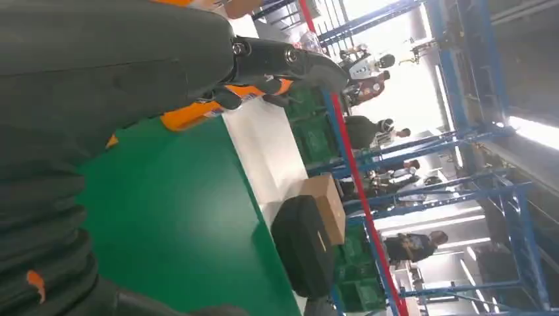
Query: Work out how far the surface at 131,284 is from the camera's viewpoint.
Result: 34.5 centimetres
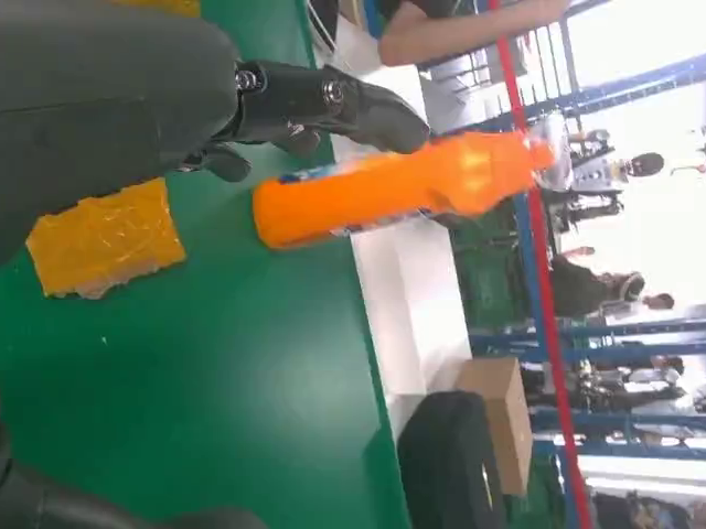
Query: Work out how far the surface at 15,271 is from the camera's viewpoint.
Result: 27.4 centimetres
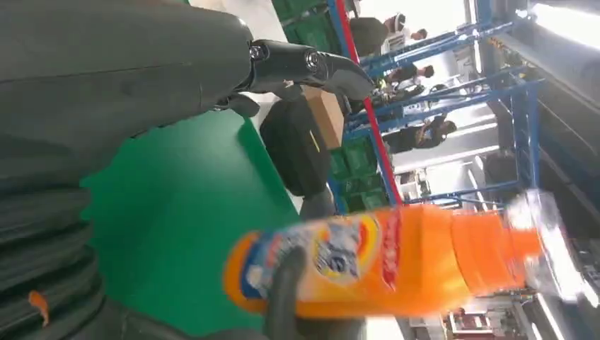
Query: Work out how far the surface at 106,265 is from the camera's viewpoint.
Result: 34.0 centimetres
